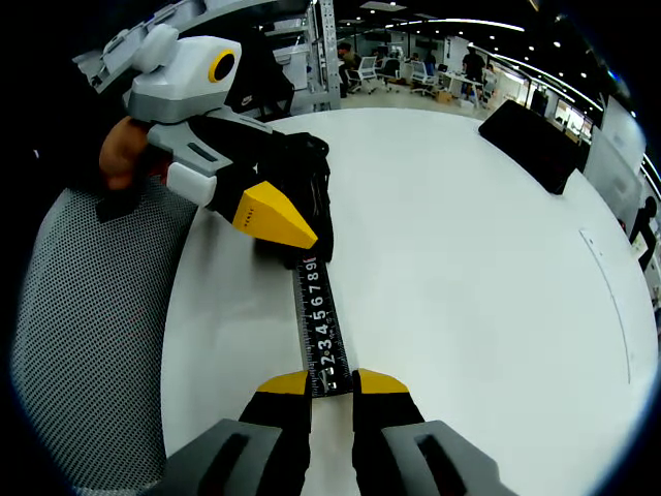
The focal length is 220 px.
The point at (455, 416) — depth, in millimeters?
101 millimeters.
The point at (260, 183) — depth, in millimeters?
124 millimeters.
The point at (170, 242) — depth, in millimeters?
207 millimeters.
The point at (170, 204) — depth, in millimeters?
216 millimeters.
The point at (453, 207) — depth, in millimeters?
205 millimeters.
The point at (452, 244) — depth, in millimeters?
179 millimeters.
